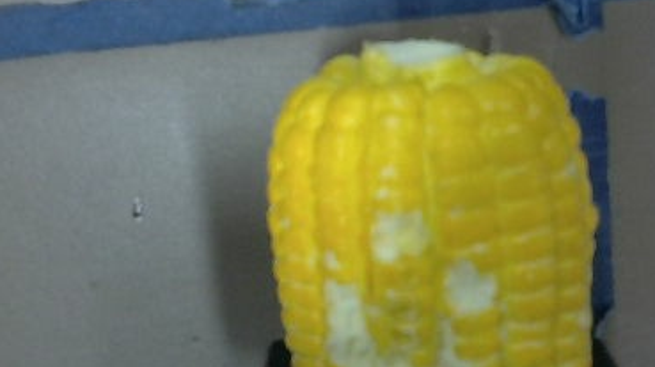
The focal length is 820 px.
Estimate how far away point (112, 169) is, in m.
0.16
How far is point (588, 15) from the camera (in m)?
0.15
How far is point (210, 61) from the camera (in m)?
0.15
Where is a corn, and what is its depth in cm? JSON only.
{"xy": [434, 218], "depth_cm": 11.1}
